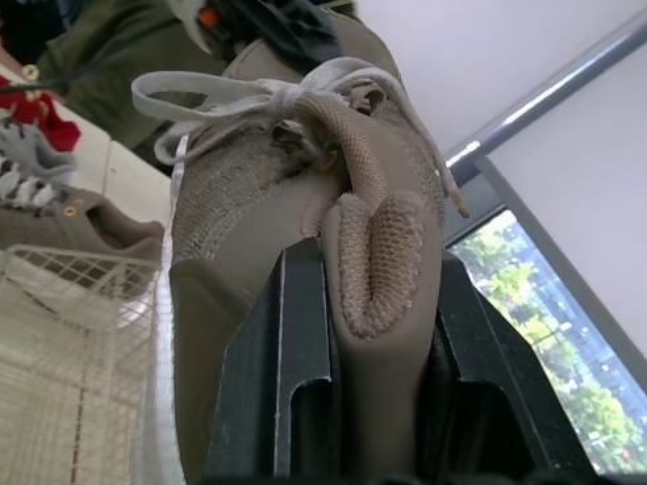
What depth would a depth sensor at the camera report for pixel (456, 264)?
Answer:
The camera is separated from pixel (456, 264) by 7.6 cm.
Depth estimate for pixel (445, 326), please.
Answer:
From the viewpoint of this photo, pixel (445, 326) is 6.6 cm away.
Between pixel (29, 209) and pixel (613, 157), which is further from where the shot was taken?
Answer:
Of the pair pixel (613, 157) and pixel (29, 209), the one farther out is pixel (613, 157).
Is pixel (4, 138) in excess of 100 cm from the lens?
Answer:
No.
